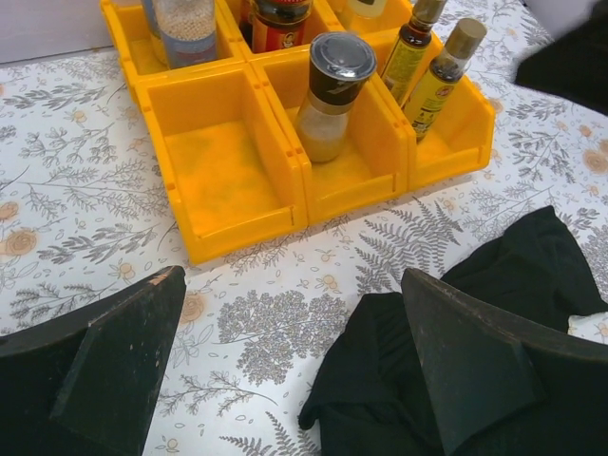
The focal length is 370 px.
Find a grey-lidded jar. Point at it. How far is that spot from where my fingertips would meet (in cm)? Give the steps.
Where the fingertips would meet: at (293, 276), depth ≈ 14.9 cm
Grey-lidded jar: at (343, 61), depth ≈ 33.2 cm
Ahead = object depth - fingertip depth = 33.2 - 14.9 = 18.3 cm
Right of the fingertips ≈ 4.3 cm
Down from the fingertips ≈ -17.0 cm
Total distance = √(ahead² + right² + down²) = √(18.3² + 4.3² + (-17.0)²) = 25.3 cm
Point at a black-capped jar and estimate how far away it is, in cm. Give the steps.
Location: (279, 19)
Edge pixels: (253, 26), (303, 26)
Apparent span = 303 - 253 = 50 px
Real span ≈ 5.5 cm
Distance from the camera = focal length · real span / apparent span = 370 · 5.5 / 50 = 40.7 cm
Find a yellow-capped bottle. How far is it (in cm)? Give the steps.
Location: (427, 100)
Edge pixels: (429, 69), (454, 85)
Apparent span = √((454 - 429)² + (85 - 69)²) = 30 px
Real span ≈ 3.2 cm
Distance from the camera = focal length · real span / apparent span = 370 · 3.2 / 30 = 39.5 cm
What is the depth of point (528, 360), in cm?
6.9
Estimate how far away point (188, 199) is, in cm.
40.0
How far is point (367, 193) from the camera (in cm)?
39.5
